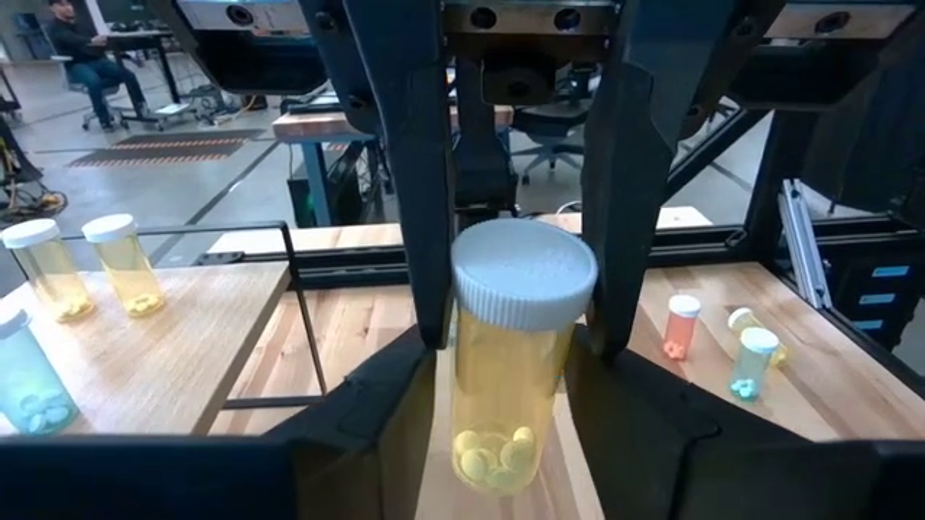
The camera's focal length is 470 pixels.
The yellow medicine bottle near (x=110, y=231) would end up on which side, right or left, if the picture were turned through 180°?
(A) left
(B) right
B
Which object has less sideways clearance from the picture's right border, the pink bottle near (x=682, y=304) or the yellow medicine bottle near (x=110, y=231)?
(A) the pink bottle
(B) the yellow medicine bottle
A
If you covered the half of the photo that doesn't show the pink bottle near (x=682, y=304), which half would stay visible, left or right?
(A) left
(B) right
B
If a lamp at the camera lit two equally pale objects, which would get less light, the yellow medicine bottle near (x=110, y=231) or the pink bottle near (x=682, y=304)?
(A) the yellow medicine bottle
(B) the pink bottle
B
